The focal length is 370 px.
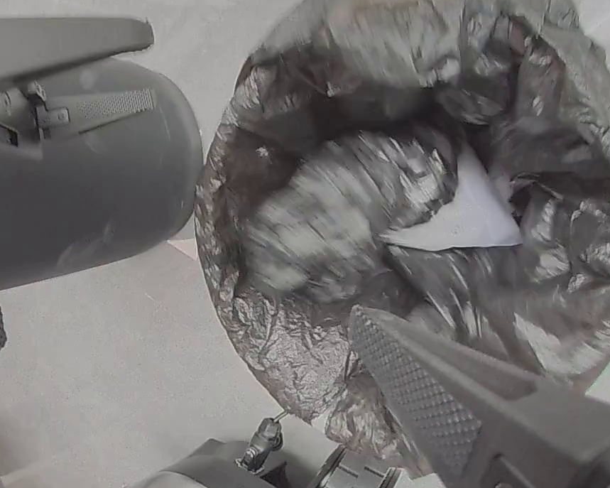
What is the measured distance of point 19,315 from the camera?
40.66 inches

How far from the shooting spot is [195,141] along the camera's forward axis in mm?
493

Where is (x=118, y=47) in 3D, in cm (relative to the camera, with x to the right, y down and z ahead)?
(-6.1, -6.6, 10.1)

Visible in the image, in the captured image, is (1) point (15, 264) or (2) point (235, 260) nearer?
(2) point (235, 260)

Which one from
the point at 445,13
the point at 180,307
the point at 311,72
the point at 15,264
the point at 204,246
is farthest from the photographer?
the point at 180,307

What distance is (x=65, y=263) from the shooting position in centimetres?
37.1

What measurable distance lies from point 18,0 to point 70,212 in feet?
3.235

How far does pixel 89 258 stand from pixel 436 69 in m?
0.418

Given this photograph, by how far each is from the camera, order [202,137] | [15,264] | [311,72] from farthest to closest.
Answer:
[202,137] > [15,264] > [311,72]

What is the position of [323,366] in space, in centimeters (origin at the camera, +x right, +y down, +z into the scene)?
(1.3, 7.1, 22.8)

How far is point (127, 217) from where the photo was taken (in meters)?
0.408

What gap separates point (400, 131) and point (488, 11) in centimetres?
12.0

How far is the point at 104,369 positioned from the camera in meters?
0.792

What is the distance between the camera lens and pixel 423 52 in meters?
0.138

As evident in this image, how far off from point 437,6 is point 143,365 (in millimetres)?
769

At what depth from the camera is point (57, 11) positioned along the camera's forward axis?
0.619 meters

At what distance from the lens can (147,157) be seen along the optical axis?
40.7 centimetres

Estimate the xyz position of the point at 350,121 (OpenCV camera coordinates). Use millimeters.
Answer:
(32, -76, 235)

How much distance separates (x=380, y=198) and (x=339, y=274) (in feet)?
0.180

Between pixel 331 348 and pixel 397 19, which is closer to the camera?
pixel 397 19

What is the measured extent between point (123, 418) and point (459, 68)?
0.945 meters

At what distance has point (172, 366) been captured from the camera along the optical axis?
66.4 centimetres
